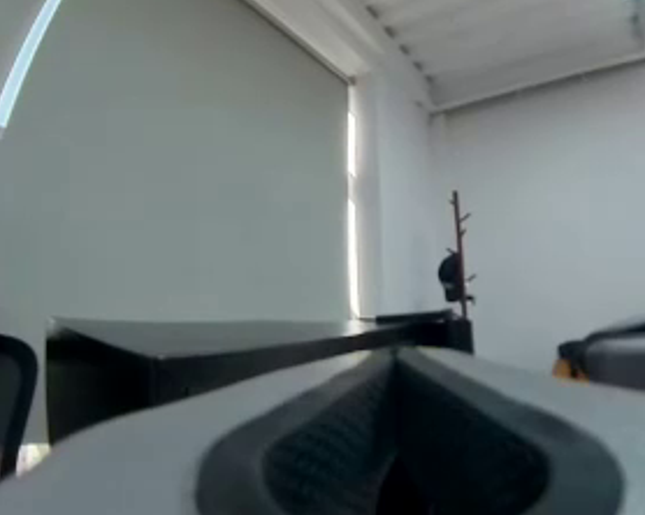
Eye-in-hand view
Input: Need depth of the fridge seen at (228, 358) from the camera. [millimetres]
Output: Roughly 235 mm.
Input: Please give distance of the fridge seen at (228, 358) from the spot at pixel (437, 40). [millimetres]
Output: Around 2542 mm, point to point.
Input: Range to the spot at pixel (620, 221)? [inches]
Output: Estimated at 74 in.
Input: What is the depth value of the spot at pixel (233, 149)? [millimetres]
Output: I'd say 1437 mm.
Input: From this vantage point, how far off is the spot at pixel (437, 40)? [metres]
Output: It's roughly 2.04 m from the lens.
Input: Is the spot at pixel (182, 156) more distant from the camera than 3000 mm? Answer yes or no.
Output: No
